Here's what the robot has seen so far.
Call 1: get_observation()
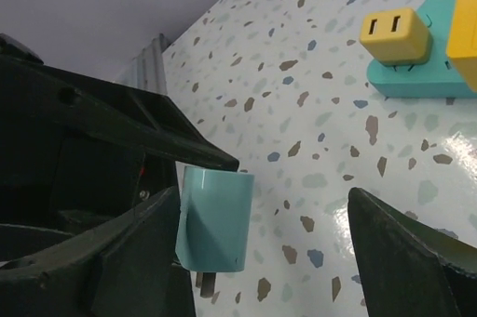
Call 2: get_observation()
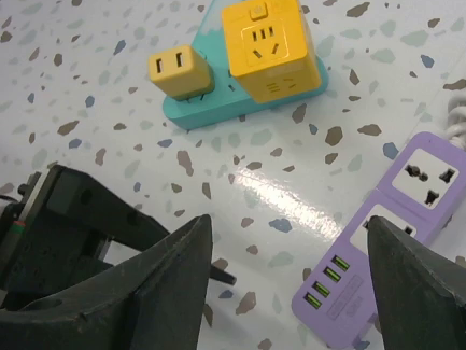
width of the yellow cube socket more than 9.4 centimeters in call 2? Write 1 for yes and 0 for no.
0

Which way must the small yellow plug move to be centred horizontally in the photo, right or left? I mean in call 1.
left

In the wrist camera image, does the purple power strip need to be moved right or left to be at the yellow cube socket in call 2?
left

